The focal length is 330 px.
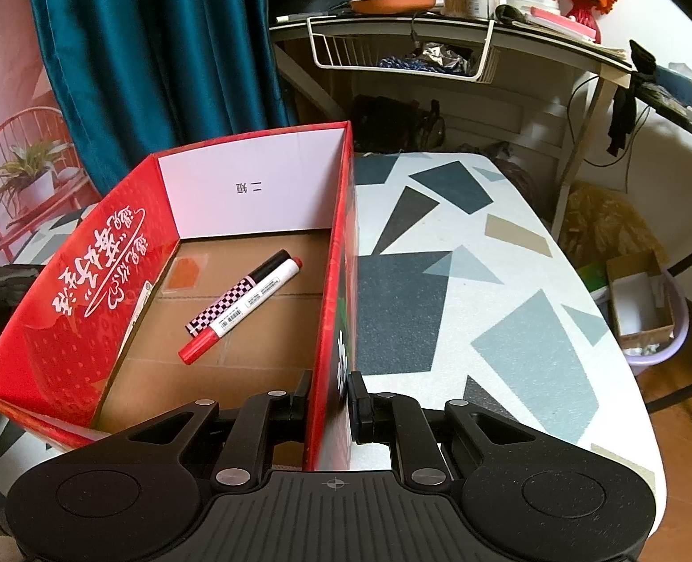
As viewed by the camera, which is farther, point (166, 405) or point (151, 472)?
point (166, 405)

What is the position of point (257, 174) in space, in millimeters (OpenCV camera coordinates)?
(-90, -110, 322)

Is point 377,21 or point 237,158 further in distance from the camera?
point 377,21

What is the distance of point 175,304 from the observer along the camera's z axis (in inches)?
11.99

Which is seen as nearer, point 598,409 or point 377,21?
point 598,409

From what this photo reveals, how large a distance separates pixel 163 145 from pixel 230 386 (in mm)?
491

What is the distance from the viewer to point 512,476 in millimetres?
51

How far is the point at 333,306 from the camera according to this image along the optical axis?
127 mm

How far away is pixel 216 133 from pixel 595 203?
1031mm

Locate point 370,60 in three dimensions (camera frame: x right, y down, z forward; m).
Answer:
(0.052, -0.443, 0.560)

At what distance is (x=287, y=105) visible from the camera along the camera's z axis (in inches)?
27.05

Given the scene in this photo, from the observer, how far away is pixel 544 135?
0.880 metres

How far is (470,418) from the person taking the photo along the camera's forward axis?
2.97 inches

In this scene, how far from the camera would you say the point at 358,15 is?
0.462m

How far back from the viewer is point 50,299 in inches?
6.79

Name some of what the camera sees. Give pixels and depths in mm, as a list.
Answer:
- box (336, 302): 131 mm

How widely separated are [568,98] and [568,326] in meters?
0.927

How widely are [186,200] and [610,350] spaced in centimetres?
46.7
